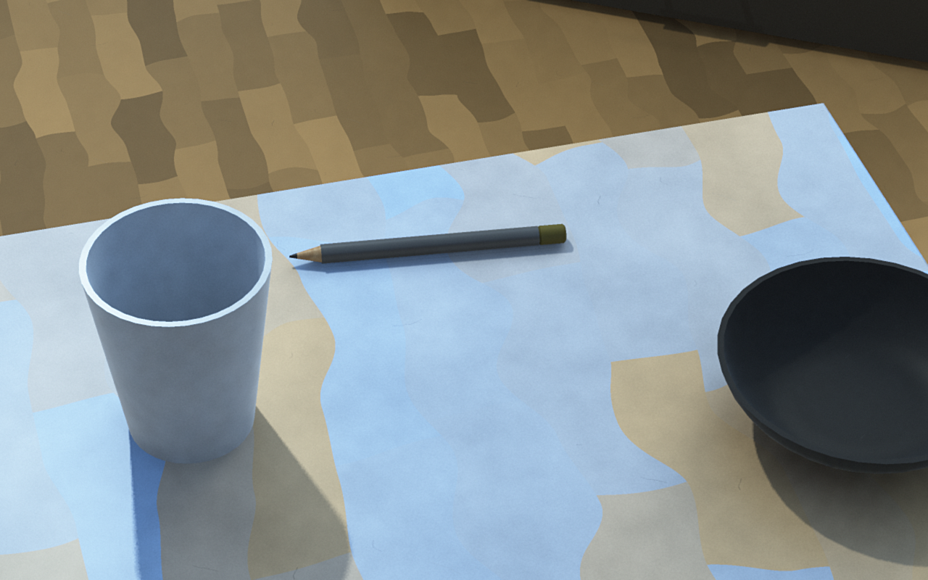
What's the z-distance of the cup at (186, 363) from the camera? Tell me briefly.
36.5 inches.
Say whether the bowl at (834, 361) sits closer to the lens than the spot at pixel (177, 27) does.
Yes.
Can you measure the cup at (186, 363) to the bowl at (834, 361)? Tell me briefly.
12.4 inches or so.
